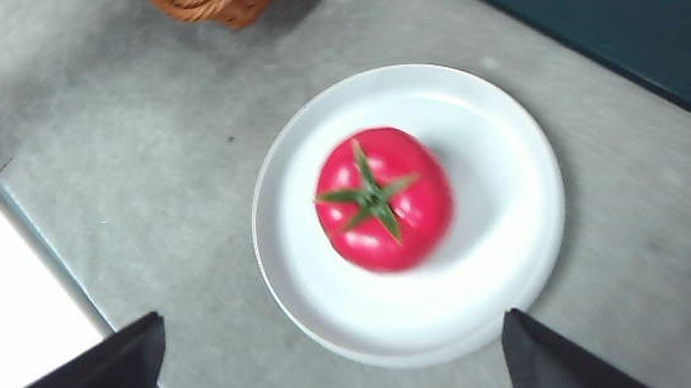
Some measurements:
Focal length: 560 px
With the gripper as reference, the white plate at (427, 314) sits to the right.
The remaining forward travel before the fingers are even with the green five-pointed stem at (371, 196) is 16.6 centimetres.
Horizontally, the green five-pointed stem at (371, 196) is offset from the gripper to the right.
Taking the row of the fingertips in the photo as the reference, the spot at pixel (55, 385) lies below it.
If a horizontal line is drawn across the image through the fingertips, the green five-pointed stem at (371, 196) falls above it.
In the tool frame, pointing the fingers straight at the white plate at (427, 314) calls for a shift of 5.3 centimetres right and 10.9 centimetres down.
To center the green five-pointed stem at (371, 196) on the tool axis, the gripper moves 1.9 centimetres right and 3.4 centimetres down.
